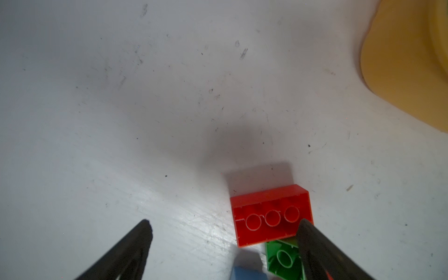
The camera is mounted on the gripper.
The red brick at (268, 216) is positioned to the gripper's right.
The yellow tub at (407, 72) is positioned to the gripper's right.
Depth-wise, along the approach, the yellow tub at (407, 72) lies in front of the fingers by 5.6 cm.
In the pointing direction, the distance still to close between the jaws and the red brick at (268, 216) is 2.5 cm.
